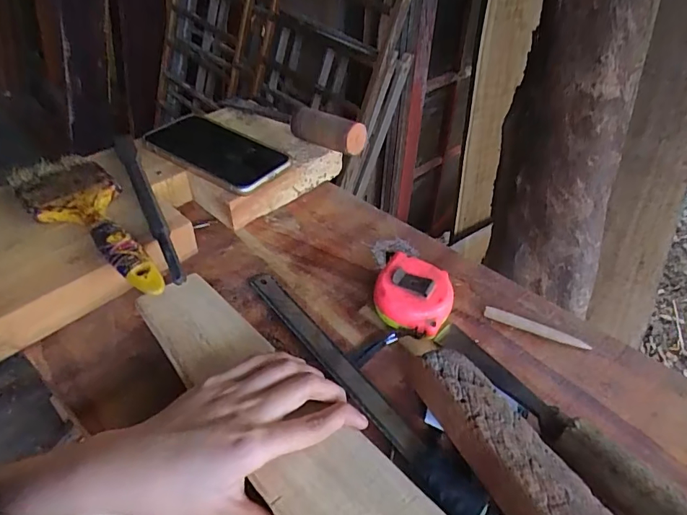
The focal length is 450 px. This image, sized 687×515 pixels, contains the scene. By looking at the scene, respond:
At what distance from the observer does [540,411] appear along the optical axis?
31.2 cm

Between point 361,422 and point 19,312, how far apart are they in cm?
25.8

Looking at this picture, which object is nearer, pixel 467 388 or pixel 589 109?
pixel 467 388

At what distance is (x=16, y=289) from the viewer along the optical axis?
34.5 centimetres

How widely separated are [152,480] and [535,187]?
102.6 cm

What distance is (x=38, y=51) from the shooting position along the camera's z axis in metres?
2.216

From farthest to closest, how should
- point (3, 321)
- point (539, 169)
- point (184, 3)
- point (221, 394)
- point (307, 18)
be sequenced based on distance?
point (184, 3) → point (307, 18) → point (539, 169) → point (3, 321) → point (221, 394)

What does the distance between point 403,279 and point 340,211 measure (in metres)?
0.140

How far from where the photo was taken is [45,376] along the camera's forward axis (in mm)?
333

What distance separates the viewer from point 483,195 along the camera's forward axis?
1.393 meters

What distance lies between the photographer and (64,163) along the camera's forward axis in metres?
0.432

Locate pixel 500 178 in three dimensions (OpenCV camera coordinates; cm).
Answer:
(45.0, -22.6, 127.2)

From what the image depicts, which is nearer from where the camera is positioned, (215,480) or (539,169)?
(215,480)

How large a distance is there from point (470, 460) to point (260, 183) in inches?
11.66

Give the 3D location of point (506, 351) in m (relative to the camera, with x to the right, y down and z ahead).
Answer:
(0.135, 0.078, 0.367)

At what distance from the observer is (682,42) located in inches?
33.64

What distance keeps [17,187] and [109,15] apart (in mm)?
1467

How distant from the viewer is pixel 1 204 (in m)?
0.401

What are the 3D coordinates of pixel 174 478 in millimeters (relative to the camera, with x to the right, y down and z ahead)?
(-91, 119, 247)

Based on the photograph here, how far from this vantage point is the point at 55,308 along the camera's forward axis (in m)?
0.354

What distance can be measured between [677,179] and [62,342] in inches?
44.96

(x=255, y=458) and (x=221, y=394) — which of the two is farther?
(x=221, y=394)

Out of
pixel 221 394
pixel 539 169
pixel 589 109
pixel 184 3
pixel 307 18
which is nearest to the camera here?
pixel 221 394
